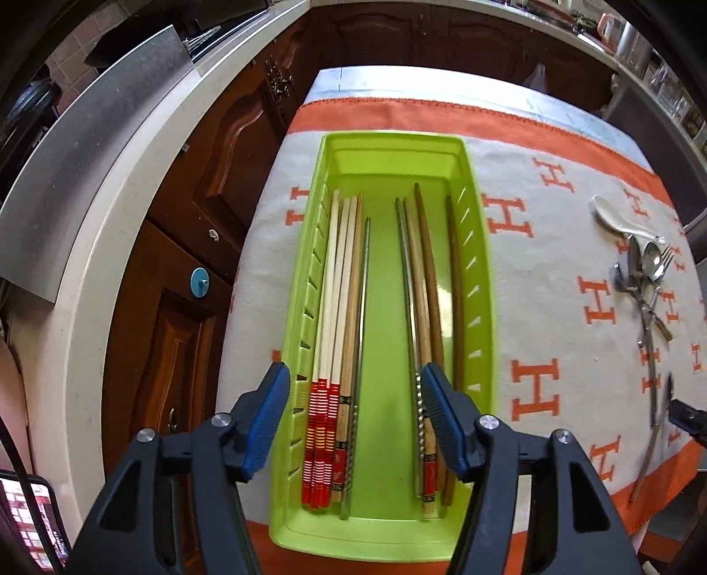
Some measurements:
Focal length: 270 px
The camera's distance to the green tray near (393, 139) is greater than its distance to pixel (304, 487) by 0.05 metres.
The picture puts pixel (528, 141) at a depth of 0.24 metres.
Pixel (217, 88) is at a depth of 0.22 metres.
